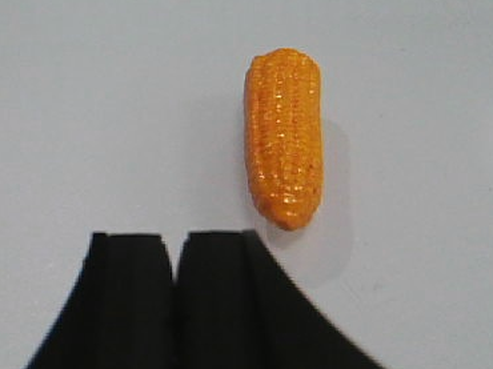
To grasp the corn at (285,137), what opening width is needed? 4.1 centimeters.
